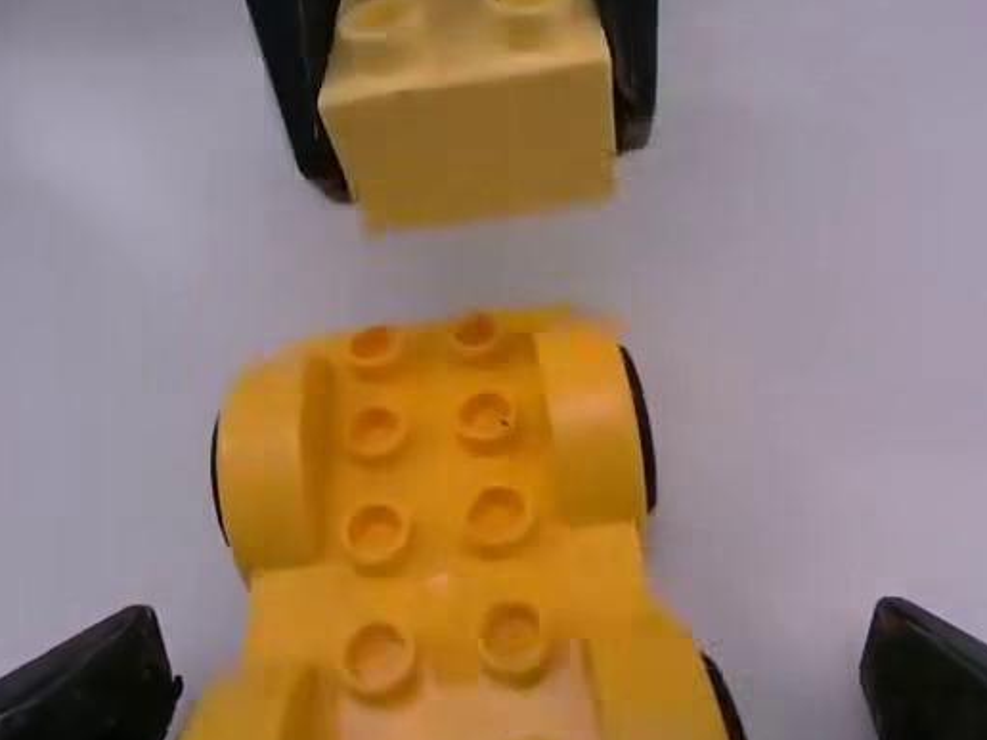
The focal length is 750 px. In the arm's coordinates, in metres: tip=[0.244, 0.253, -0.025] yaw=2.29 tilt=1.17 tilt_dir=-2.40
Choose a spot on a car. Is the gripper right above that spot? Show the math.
Car: pixel (442, 574)
Spot straight below the gripper: (516, 647)
Error right in the image ≈ -0.009 m
Error up in the image ≈ 0.008 m
Image right, in the arm's axes = (cos(yaw), sin(yaw)) = (cos(2.29), sin(2.29)) = (-0.659, 0.752)
Image up, in the arm's axes = (-sin(yaw), cos(yaw)) = (-0.752, -0.659)
Move = error right · image right + error up · image up = -0.009 · (-0.659, 0.752) + 0.008 · (-0.752, -0.659) = (0.000, -0.012) m
Goal = tip + move = (0.244, 0.253) + (0.000, -0.012) = (0.244, 0.241) m
Length of the move = √(0.000² + (-0.012)²) = 0.012 m
Lined up (within 0.02 m)? 0.012 < 0.02, so yes
